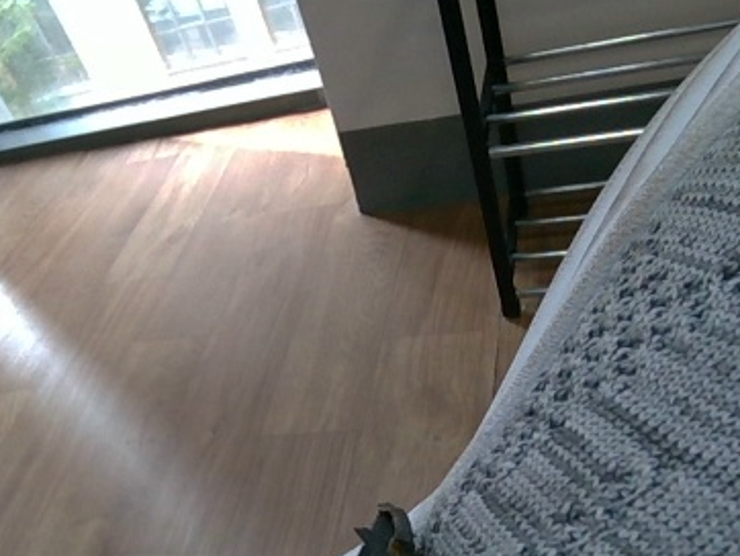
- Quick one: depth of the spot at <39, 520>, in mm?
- about 774 mm
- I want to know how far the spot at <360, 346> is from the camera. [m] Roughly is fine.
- about 0.84 m
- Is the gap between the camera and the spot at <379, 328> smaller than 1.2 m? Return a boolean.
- true
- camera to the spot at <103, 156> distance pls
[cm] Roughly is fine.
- about 151 cm
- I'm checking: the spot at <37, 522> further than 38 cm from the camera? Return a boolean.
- true
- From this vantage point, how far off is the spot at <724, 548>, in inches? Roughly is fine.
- about 3 in
